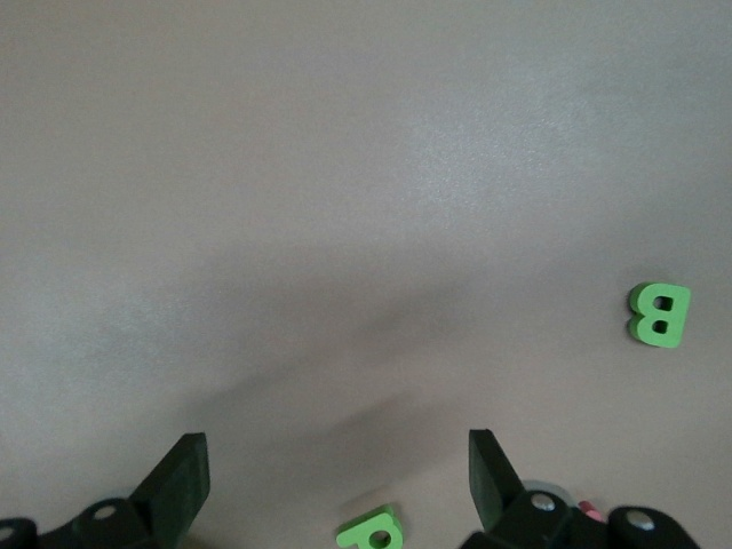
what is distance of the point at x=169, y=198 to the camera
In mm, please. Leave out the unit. 224
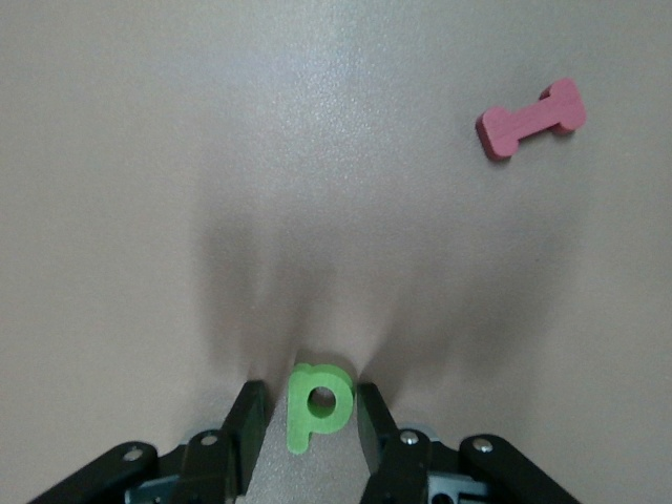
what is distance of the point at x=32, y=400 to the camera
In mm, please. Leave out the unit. 163
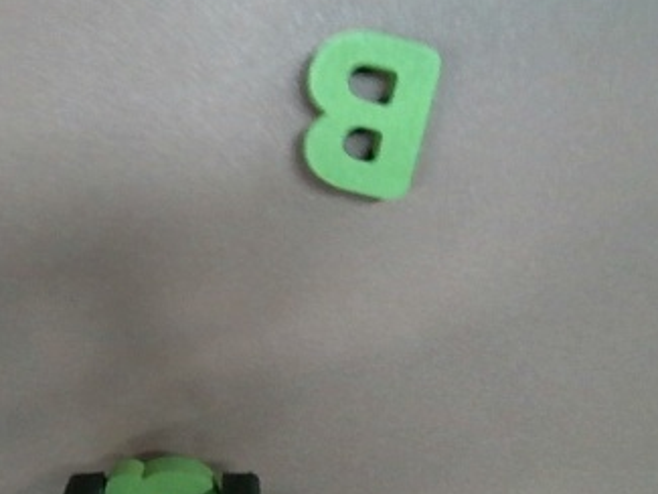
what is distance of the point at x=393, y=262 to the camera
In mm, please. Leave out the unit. 168
